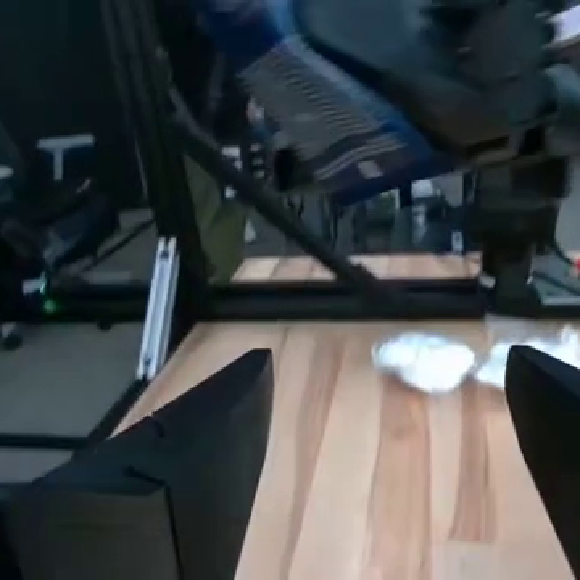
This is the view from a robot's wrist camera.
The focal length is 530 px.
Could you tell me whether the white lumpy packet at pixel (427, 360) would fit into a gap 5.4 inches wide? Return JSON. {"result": true}
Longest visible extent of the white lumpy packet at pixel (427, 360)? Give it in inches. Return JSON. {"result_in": 3}
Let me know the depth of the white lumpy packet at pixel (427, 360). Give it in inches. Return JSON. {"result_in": 19}
